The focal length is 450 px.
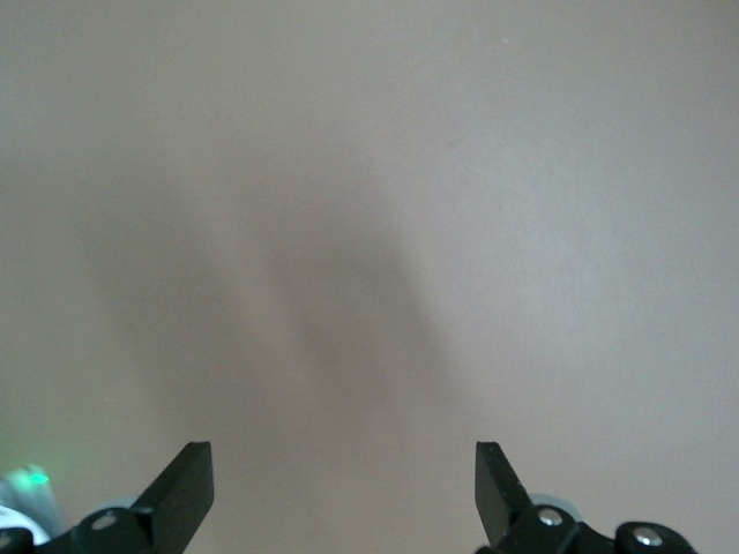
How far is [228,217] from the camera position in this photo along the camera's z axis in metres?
0.443

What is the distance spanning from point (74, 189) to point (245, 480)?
357 mm

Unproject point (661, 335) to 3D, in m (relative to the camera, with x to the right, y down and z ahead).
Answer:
(0.244, 0.045, 0.376)

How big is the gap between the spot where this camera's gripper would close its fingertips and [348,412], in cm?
27.7

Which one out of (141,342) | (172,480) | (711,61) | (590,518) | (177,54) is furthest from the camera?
(141,342)

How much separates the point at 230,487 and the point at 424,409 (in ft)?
0.733

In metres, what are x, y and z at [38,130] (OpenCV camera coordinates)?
(-0.359, -0.162, 0.477)

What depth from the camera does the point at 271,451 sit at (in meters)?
0.452

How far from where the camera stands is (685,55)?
35.7cm

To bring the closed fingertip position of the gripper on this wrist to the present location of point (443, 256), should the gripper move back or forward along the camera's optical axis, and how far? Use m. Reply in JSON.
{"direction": "forward", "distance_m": 0.242}

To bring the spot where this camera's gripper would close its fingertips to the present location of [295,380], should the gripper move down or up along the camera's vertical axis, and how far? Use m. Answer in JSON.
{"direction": "down", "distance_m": 0.035}

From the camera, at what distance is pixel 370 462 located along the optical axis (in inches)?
17.03

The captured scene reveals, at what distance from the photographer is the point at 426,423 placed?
0.419m

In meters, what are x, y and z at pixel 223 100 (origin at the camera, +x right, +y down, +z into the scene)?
(-0.146, -0.177, 0.435)

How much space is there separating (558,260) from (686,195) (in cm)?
11.2

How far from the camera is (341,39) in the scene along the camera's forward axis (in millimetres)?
409

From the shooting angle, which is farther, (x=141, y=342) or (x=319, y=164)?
(x=141, y=342)

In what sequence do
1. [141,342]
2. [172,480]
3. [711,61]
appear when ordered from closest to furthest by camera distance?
1. [172,480]
2. [711,61]
3. [141,342]

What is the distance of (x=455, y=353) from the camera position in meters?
0.410

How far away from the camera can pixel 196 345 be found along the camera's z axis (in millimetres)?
459

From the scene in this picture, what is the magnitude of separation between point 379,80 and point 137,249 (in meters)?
0.298

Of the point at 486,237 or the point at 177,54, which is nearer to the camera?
the point at 486,237

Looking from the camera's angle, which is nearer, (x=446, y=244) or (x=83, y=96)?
(x=446, y=244)

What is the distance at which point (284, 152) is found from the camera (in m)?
0.427

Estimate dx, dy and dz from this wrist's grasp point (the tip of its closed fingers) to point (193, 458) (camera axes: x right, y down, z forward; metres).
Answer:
(-0.045, -0.008, -0.028)

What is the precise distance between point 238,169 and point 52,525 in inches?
17.96

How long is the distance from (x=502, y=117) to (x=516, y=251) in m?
0.117
